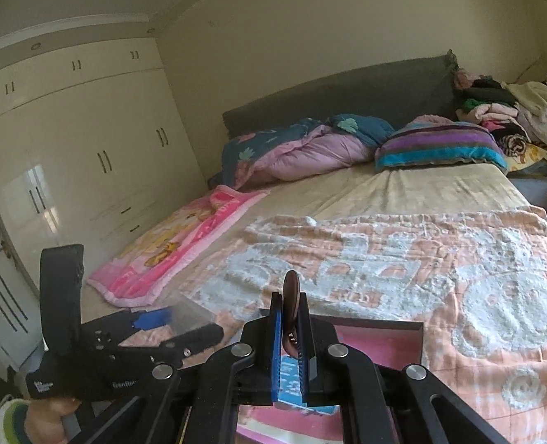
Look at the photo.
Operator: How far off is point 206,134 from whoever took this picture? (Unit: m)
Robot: 2.77
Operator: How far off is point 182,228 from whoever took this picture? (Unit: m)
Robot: 1.25
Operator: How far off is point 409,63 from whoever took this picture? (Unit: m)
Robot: 1.49
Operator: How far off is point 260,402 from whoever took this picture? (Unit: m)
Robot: 0.06
